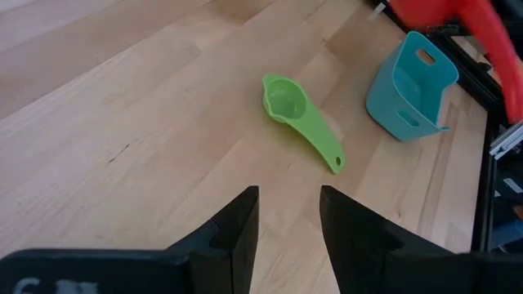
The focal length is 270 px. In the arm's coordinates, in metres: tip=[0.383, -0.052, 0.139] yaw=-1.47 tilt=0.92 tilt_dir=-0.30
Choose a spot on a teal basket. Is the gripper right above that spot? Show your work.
Teal basket: pixel (418, 72)
Going straight down, the gripper lands at: (199, 241)
Gap right in the picture ≈ 0.312 m
Gap up in the picture ≈ 0.275 m
Picture right, in the arm's axes = (cos(yaw), sin(yaw)) = (cos(-1.47), sin(-1.47)) = (0.101, -0.995)
Picture up, in the arm's axes = (-sin(yaw), cos(yaw)) = (0.995, 0.101)
Move = gap right × picture right + gap up × picture up = 0.312 × (0.101, -0.995) + 0.275 × (0.995, 0.101) = (0.305, -0.283) m
Target = tip + move = (0.383, -0.052) + (0.305, -0.283) = (0.688, -0.335) m
Length of the move = √(0.305² + (-0.283)²) = 0.416 m
Lined up (within 0.02 m)? 0.416 ≥ 0.02, so no
